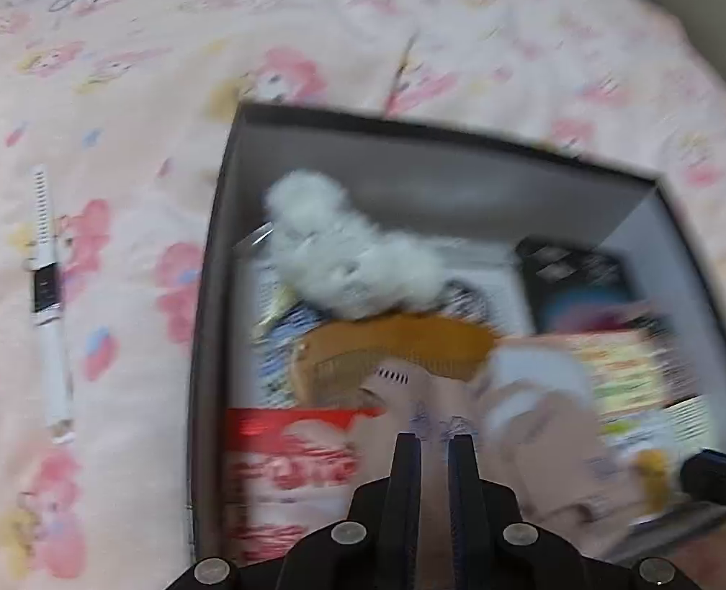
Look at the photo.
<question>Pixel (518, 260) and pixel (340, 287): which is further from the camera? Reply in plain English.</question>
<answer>Pixel (518, 260), I'd say.</answer>
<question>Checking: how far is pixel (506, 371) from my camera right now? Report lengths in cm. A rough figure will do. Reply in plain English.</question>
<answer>Approximately 22 cm.</answer>
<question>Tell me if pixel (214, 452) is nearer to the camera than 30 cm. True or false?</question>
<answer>true</answer>
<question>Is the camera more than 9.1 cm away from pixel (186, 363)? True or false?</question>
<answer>true</answer>
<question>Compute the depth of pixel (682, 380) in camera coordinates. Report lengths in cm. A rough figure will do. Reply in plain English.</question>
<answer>Roughly 23 cm.</answer>
